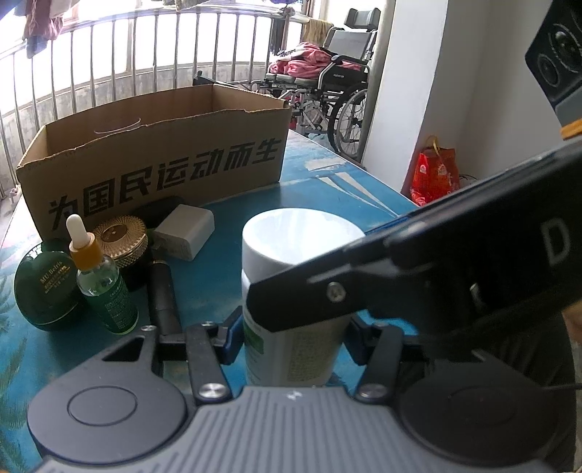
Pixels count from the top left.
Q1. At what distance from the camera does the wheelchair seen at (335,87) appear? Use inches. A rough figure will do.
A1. ~53 inches

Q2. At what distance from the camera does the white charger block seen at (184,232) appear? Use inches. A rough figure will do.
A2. ~9 inches

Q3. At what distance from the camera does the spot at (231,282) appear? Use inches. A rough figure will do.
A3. ~9 inches

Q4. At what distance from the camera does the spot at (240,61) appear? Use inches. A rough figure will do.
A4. ~68 inches

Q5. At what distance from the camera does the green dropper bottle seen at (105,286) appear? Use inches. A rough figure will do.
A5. ~6 inches

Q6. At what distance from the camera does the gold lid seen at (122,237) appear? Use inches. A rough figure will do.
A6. ~8 inches

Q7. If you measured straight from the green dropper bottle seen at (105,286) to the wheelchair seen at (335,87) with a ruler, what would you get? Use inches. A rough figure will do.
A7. ~61 inches

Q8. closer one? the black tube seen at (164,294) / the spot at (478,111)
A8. the black tube seen at (164,294)

